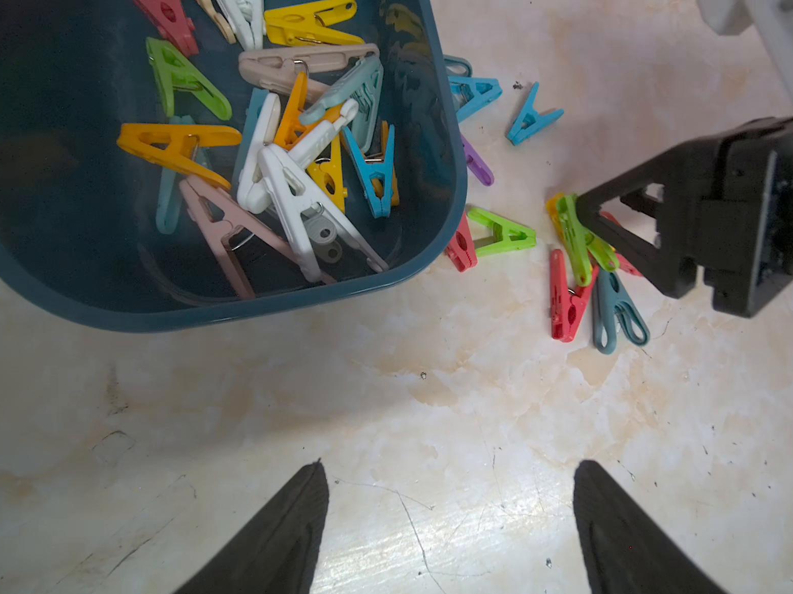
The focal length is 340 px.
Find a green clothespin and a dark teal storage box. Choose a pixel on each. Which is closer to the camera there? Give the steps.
Green clothespin: at (175, 72), depth ~ 16.8 cm
Dark teal storage box: at (50, 62), depth ~ 13.4 cm
Depths: 13.4 < 16.8
Closer to the camera: dark teal storage box
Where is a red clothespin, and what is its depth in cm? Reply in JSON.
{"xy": [569, 303], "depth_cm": 22.5}
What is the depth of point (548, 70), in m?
0.26
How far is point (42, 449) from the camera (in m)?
0.14
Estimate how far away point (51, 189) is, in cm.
12.3
